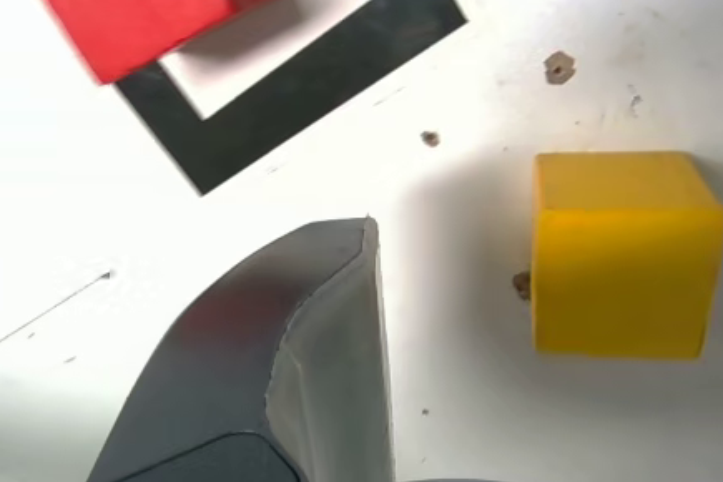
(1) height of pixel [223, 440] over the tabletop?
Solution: 0.129 meters
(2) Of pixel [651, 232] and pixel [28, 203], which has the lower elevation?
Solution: pixel [28, 203]
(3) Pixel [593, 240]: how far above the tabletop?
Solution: 0.048 meters
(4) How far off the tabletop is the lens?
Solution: 0.179 meters
